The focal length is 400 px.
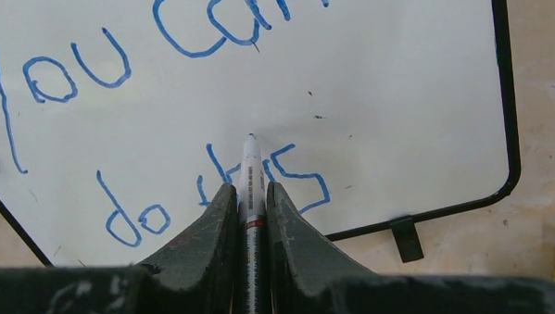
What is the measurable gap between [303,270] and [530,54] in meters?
0.289

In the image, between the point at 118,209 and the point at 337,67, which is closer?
the point at 337,67

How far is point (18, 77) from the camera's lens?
0.197 metres

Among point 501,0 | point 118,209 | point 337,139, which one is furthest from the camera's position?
point 118,209

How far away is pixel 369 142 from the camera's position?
0.701ft

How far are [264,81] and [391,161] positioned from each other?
82 millimetres

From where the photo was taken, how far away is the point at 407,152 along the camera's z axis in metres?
0.217

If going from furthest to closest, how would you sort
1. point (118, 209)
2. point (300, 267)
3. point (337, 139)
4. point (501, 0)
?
1. point (118, 209)
2. point (337, 139)
3. point (501, 0)
4. point (300, 267)

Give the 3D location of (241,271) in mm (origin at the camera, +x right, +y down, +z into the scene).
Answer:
(-9, 28, 98)

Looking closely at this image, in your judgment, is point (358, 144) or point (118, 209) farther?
point (118, 209)

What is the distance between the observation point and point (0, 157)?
225 millimetres

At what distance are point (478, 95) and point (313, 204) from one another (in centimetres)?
10.4

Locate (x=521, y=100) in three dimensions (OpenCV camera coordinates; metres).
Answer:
(0.167, -0.039, 0.275)

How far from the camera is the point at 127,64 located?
0.631 feet

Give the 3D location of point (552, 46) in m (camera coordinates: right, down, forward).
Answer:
(0.194, -0.078, 0.282)

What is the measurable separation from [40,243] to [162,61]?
15.8cm

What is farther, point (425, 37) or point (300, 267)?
point (425, 37)

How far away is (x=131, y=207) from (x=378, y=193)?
0.480 ft

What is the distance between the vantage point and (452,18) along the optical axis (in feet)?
0.587

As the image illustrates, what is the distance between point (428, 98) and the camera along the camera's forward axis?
200 mm

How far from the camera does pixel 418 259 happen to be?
0.793 feet

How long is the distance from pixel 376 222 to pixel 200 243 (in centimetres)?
17.0

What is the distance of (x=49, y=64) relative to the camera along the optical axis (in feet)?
0.633
